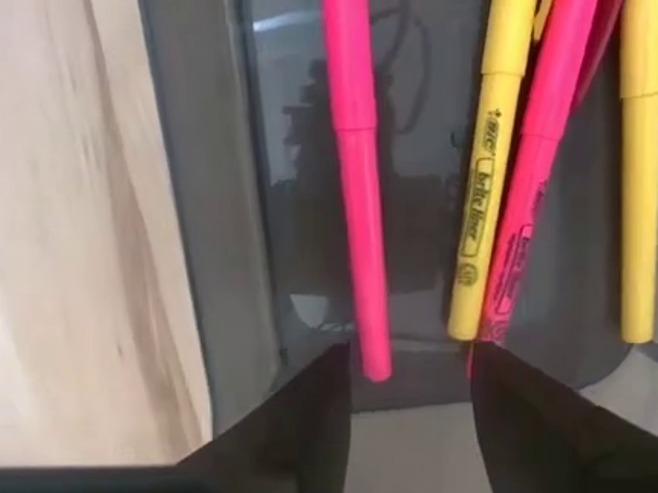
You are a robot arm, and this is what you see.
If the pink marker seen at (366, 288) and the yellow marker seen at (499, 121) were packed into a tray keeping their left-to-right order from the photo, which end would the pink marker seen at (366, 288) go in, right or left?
left
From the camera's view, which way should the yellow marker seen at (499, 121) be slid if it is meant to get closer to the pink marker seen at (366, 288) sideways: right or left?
left
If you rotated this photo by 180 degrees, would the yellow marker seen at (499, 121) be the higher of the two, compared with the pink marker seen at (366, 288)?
no
